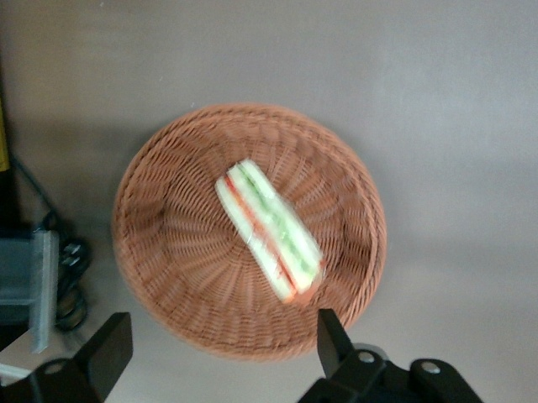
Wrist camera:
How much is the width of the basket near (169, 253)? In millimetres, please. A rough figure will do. about 291 mm
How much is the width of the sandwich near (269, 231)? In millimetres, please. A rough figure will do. about 55 mm
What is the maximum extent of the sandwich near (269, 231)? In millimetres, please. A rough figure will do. about 148 mm
